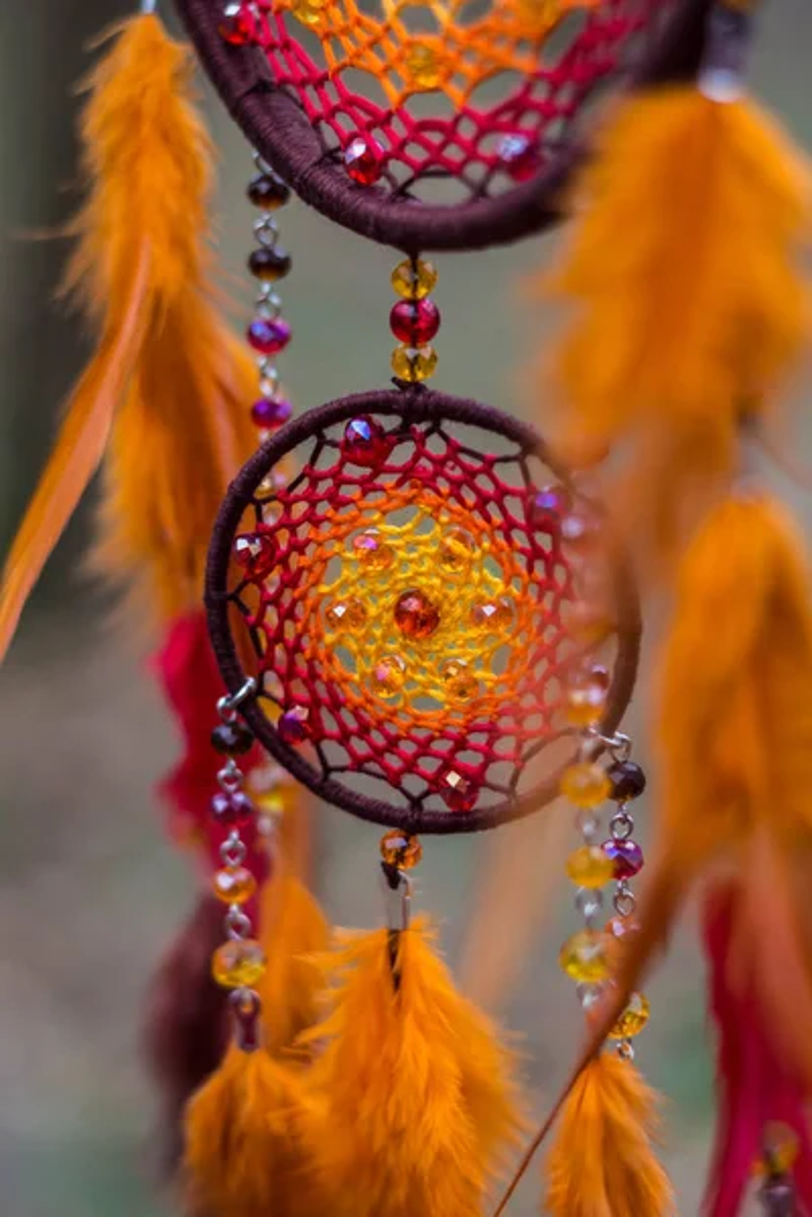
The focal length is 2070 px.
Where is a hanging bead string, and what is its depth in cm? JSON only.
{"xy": [236, 877], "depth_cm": 36.4}
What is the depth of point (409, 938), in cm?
35.3
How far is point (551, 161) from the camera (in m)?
0.292
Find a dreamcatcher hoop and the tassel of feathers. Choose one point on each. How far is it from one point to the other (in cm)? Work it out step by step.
Dreamcatcher hoop: pixel (234, 652), depth ≈ 35.3 cm
Tassel of feathers: pixel (607, 1149), depth ≈ 33.3 cm
Difference in the image plane ≈ 10.1 cm
Depth difference = 35.3 − 33.3 = 2.0 cm
Distance = √(difference in the image plane² + depth difference²) = √(10.1² + 2.0²) = 10.3 cm
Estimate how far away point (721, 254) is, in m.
0.268
